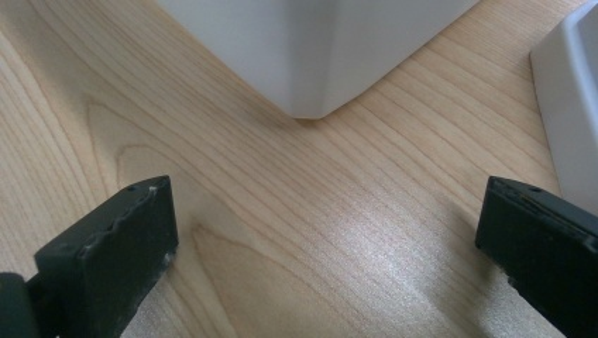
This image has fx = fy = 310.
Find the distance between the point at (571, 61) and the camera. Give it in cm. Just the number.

10.9

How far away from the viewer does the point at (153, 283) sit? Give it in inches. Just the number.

2.9

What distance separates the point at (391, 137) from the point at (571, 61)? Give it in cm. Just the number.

6.9

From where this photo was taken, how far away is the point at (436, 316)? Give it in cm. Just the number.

8.7

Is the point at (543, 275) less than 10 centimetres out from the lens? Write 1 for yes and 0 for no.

1

